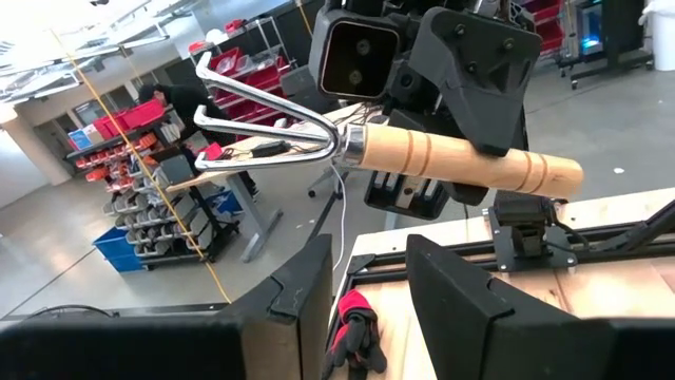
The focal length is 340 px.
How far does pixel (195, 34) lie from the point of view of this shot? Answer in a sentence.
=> It's roughly 503 cm from the lens.
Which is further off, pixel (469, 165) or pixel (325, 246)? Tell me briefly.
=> Pixel (469, 165).
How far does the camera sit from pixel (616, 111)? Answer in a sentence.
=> That's 267 cm.
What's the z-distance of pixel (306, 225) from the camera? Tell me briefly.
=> Close to 295 cm.
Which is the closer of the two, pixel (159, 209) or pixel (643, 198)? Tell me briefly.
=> Pixel (643, 198), it seems.
